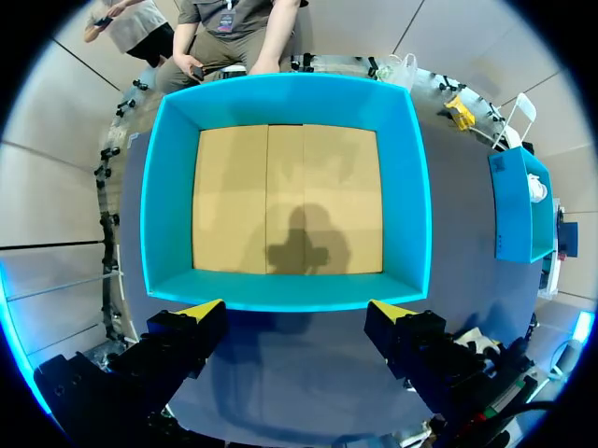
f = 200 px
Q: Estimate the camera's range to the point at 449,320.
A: 34.6 centimeters
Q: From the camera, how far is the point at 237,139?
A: 33.9 centimeters
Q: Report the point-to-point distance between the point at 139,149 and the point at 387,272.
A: 61.5 centimeters
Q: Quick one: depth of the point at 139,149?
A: 34.4 centimeters
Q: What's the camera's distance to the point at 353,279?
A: 30.6 centimeters
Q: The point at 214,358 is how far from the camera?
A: 34.3 centimeters
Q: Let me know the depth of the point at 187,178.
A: 31.4 centimeters
